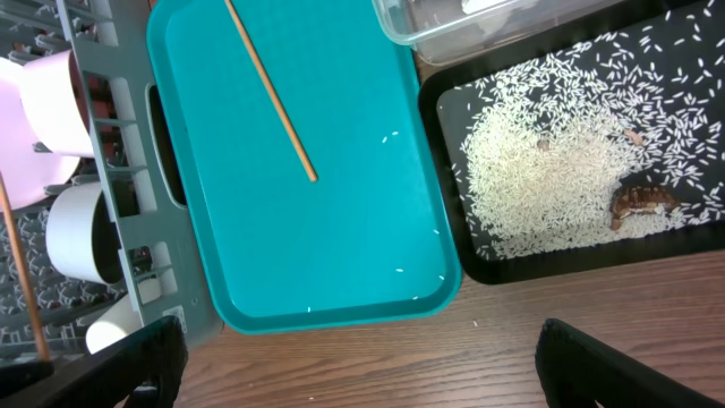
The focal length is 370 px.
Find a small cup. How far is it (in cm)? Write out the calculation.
Position in the image: (82, 237)
Edge pixels: (70, 188), (90, 280)
Apparent span = sqrt((90 - 70)^2 + (280 - 188)^2) = 94 px
Physical span ≈ 9.8 cm
Distance from the camera = focal length * physical span / apparent span = 370 * 9.8 / 94 = 38.6 cm
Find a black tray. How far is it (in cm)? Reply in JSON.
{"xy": [691, 239], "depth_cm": 27.8}
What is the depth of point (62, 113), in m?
0.36
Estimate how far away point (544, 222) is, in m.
0.32
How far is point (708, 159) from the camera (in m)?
0.28
